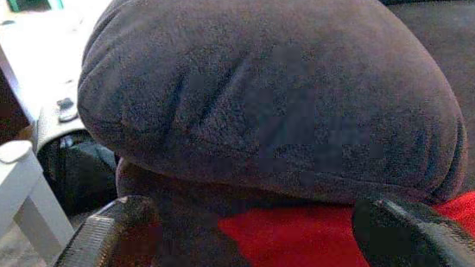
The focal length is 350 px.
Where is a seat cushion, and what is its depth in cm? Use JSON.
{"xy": [289, 86], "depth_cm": 16.9}
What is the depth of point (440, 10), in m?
0.511
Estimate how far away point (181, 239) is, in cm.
28.3
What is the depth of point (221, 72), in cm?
16.6
